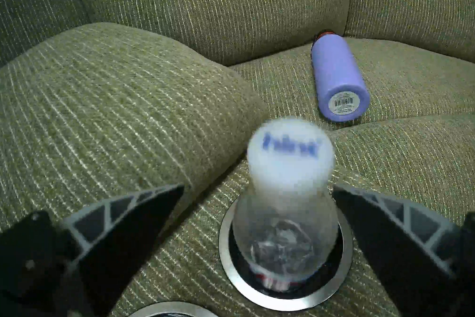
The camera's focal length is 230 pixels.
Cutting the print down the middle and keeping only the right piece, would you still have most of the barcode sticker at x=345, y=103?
yes
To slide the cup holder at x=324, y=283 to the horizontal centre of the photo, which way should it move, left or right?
left
